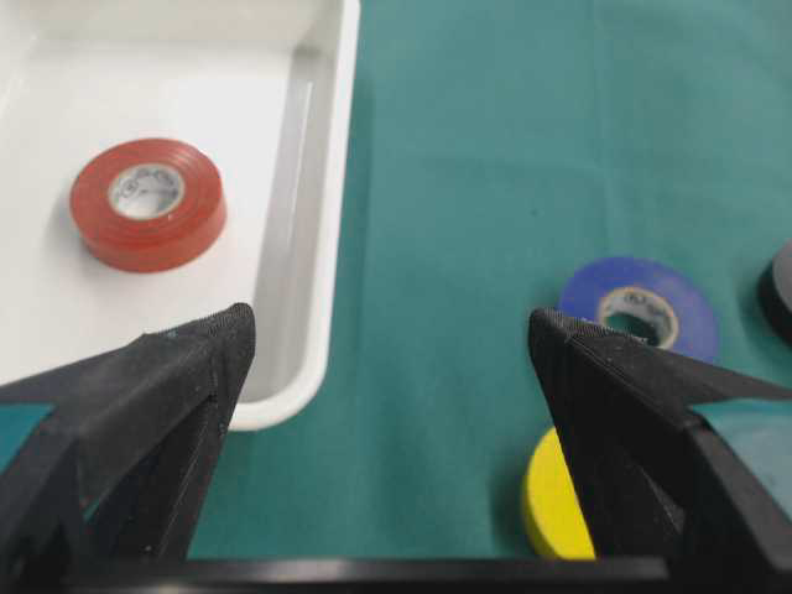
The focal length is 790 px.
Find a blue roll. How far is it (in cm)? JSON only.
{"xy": [636, 287], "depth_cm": 37.9}
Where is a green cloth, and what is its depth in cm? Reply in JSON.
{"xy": [537, 139], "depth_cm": 45.4}
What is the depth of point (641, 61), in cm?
49.6
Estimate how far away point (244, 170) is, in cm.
43.1
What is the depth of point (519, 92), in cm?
47.5
